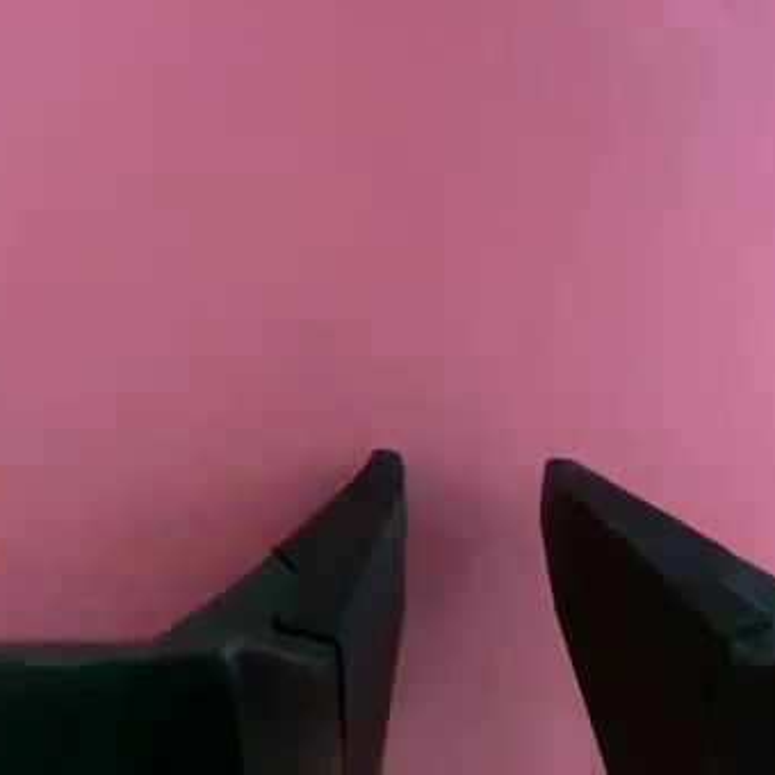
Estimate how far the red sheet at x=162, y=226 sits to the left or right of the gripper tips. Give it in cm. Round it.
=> 5 cm left or so.
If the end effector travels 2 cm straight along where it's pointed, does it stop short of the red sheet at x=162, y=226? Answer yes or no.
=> No.
